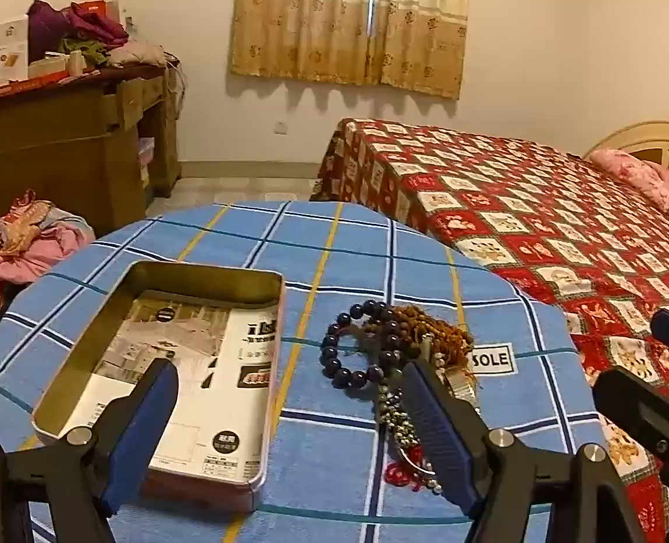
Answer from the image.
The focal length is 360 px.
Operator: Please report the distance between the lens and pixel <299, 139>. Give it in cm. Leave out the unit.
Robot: 222
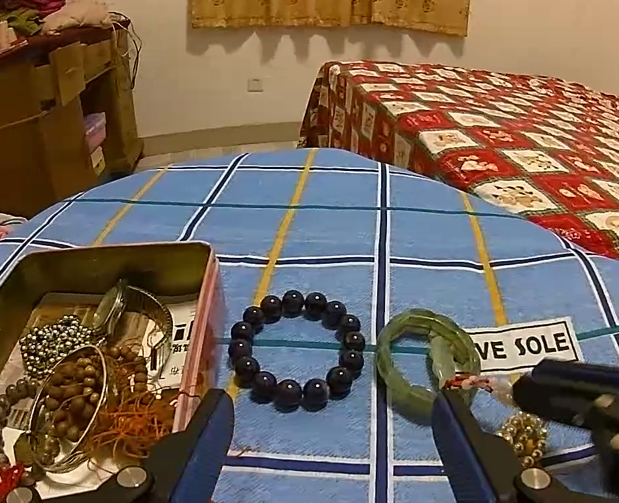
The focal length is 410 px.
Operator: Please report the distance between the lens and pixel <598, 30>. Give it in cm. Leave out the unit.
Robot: 184
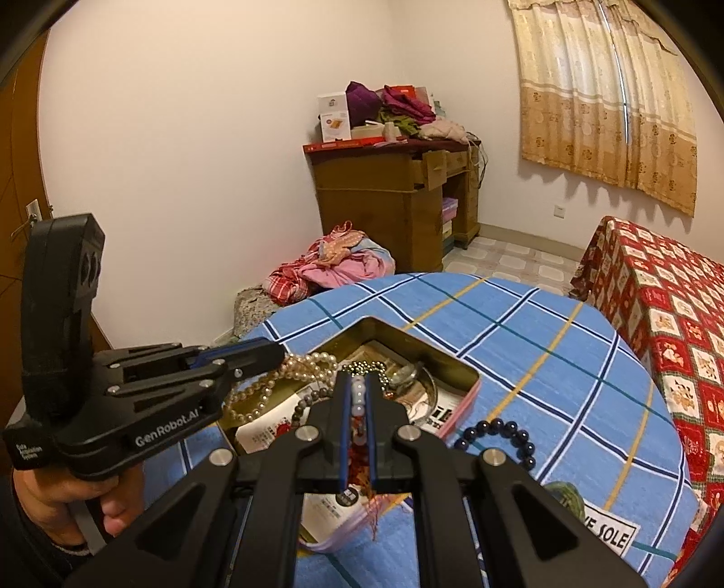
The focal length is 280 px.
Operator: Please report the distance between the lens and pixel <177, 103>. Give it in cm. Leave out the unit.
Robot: 67
